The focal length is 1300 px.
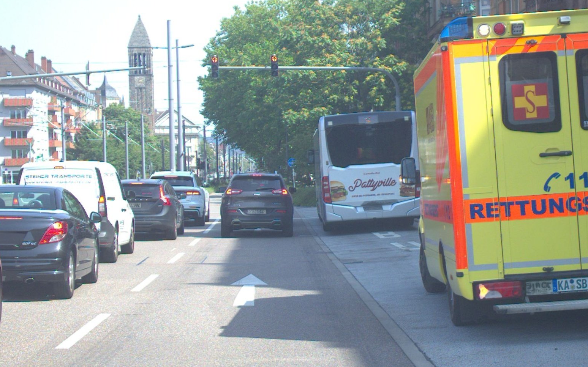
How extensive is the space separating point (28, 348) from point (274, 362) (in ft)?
7.38

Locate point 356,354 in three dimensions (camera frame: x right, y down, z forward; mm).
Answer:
(523, 1422, 10869)

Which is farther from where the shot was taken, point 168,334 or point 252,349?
point 168,334

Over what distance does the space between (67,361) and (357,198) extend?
22280mm

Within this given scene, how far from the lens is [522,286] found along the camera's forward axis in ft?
36.5

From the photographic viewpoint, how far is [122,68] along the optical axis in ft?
162

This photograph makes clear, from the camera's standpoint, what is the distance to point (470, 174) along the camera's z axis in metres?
11.1

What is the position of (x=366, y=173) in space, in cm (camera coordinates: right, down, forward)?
(180, -25, 3238)

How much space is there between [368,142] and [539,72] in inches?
707

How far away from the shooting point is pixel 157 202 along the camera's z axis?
1205 inches

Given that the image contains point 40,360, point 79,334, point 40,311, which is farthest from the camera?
point 40,311

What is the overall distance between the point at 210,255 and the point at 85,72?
25.7 metres

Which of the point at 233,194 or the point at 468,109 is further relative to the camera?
the point at 233,194

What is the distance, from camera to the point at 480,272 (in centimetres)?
1098

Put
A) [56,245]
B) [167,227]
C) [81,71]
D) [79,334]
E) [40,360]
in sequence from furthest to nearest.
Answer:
[81,71] → [167,227] → [56,245] → [79,334] → [40,360]

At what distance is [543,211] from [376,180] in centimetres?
2141

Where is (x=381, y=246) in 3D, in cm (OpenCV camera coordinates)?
(183, 131, 2731)

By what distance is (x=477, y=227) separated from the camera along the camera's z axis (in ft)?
36.3

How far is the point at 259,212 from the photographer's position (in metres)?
32.1

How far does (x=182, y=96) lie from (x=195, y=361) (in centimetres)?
6108

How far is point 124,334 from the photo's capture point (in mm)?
12226

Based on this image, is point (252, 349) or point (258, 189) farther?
point (258, 189)

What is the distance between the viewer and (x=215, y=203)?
39.2m
